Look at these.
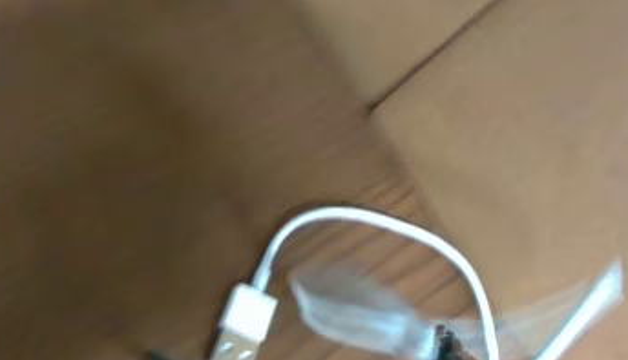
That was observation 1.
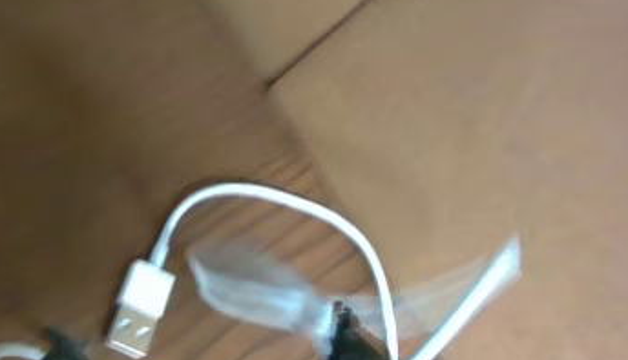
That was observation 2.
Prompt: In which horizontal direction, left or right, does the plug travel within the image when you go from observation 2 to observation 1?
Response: right

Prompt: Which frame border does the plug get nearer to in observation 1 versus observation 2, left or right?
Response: right

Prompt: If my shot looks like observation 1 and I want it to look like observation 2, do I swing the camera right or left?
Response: right

